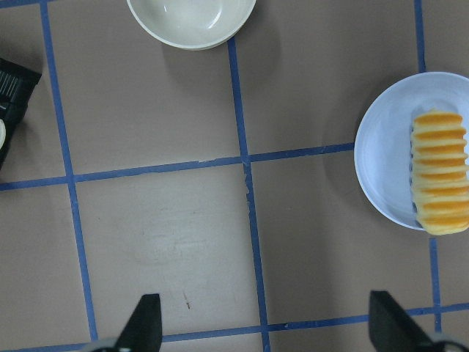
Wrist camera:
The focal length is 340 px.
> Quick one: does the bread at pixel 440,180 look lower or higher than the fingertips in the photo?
higher
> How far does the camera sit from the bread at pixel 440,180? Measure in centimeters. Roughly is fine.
40 centimetres
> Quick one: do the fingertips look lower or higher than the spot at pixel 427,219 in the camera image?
lower
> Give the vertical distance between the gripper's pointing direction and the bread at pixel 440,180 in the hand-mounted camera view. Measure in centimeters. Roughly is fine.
3 centimetres up
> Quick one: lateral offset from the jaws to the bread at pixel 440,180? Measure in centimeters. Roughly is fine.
23 centimetres to the right
